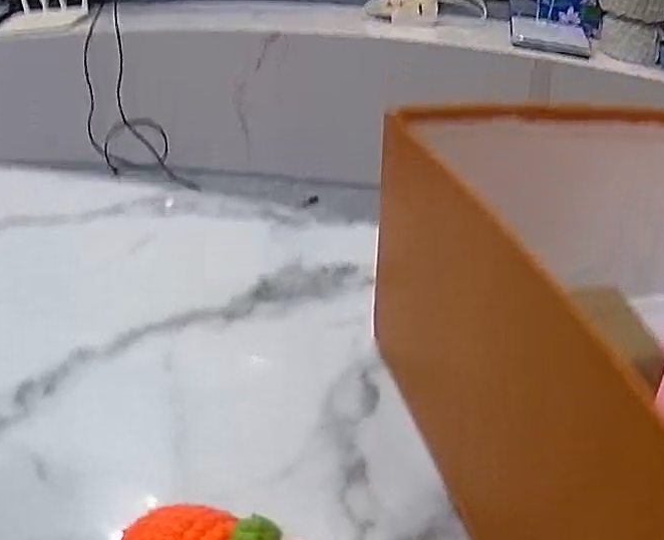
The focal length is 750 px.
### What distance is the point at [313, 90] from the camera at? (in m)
Depth: 1.41 m.

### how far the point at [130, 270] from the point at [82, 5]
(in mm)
They're about 1359 mm apart.

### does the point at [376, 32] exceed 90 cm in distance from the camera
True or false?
true

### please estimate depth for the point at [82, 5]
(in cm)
Looks like 157 cm.

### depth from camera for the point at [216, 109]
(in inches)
It's roughly 58 in from the lens.

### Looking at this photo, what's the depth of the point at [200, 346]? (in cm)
Somewhere near 37 cm.

